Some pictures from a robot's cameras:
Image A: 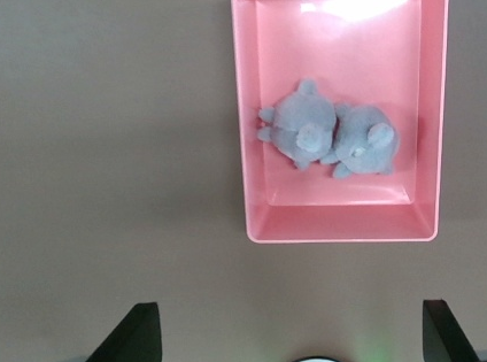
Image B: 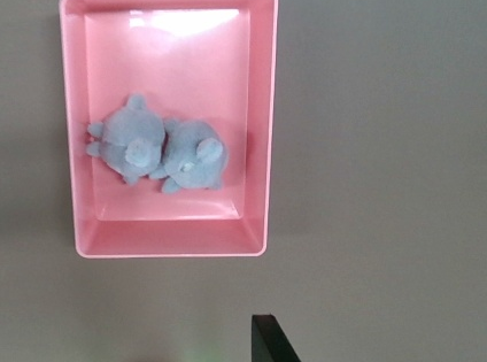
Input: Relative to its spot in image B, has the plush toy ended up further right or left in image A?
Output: Right
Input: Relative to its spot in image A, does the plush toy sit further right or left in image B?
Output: Left
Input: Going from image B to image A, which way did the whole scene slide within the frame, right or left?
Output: Right
